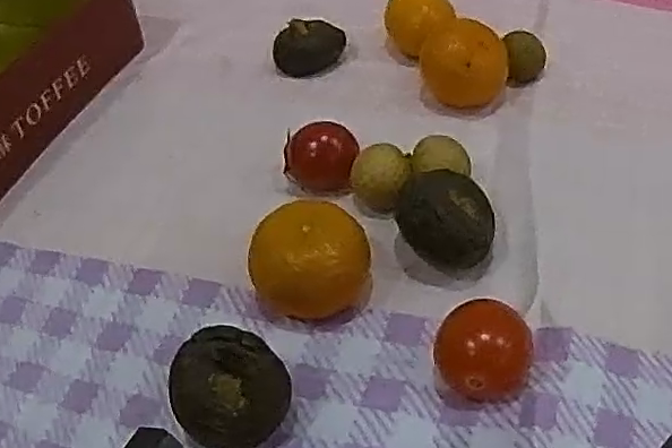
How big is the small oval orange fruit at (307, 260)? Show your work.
True size ≈ 4.1 cm
Edges: (248, 260), (370, 260)
Size in the image = 370 - 248 = 122 px
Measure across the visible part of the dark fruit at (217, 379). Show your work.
True size ≈ 3.8 cm
Edges: (182, 344), (272, 433)
Size in the image = sqrt((272 - 182)^2 + (433 - 344)^2) = 127 px
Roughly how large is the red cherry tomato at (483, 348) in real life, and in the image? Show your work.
True size ≈ 3.1 cm
Edges: (483, 299), (483, 401)
Size in the image = 401 - 299 = 102 px
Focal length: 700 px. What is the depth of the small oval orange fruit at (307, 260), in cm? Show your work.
Distance from the camera = focal length * true size / size in the image = 700 * 4.1 / 122 = 23.5 cm
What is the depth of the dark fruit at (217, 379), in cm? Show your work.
Distance from the camera = focal length * true size / size in the image = 700 * 3.8 / 127 = 20.9 cm
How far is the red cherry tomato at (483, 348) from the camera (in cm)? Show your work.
Distance from the camera = focal length * true size / size in the image = 700 * 3.1 / 102 = 21.3 cm
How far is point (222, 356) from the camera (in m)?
0.20
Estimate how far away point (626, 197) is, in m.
0.28
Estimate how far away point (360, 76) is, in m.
0.34
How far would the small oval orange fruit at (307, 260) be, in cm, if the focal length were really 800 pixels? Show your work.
Distance from the camera = focal length * true size / size in the image = 800 * 4.1 / 122 = 26.9 cm
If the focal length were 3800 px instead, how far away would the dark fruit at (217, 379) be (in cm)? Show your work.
Distance from the camera = focal length * true size / size in the image = 3800 * 3.8 / 127 = 113.7 cm
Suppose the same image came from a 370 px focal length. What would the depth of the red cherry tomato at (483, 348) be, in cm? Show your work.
Distance from the camera = focal length * true size / size in the image = 370 * 3.1 / 102 = 11.2 cm
